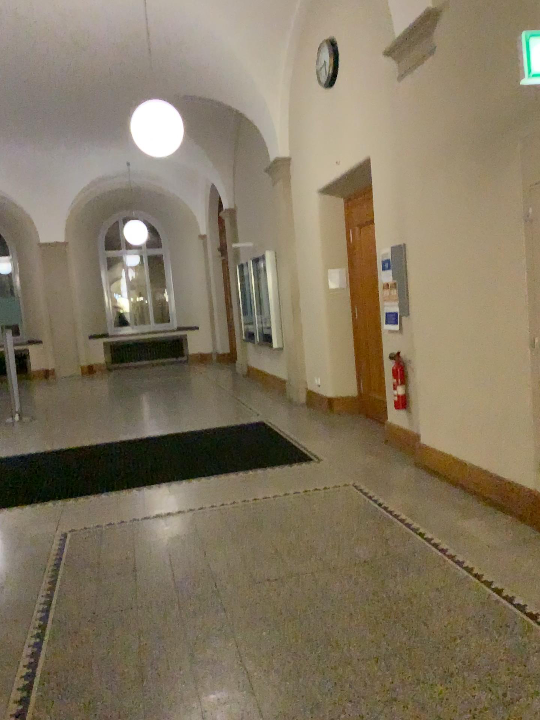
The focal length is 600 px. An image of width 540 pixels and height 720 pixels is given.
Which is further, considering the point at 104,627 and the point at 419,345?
the point at 419,345

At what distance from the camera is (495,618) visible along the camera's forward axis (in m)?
2.56

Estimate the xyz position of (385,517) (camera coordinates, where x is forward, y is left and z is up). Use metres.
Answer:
(3.79, -0.74, -1.05)

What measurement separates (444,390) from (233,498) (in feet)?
5.72

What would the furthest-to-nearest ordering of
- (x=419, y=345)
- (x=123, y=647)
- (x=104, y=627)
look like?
(x=419, y=345) → (x=104, y=627) → (x=123, y=647)

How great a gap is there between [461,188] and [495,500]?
2019 mm

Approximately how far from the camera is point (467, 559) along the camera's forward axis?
312 cm

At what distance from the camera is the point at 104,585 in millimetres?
3146

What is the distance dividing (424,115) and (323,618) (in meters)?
3.38

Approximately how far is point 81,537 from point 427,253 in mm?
3110

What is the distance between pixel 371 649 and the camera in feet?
7.87

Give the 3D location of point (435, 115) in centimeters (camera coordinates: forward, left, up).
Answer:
(410, -114, 162)

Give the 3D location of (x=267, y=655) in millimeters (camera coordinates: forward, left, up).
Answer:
(2418, 6, -1224)

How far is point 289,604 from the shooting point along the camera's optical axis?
2.80 metres

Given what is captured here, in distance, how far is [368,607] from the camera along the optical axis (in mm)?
2715

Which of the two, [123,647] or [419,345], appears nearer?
[123,647]

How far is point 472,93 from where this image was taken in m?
3.66

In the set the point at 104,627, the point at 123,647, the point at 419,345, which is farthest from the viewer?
the point at 419,345

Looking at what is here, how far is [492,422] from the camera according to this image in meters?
3.84

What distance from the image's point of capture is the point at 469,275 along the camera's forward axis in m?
3.91

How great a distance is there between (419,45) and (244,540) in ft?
11.6

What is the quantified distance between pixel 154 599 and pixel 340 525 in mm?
1270
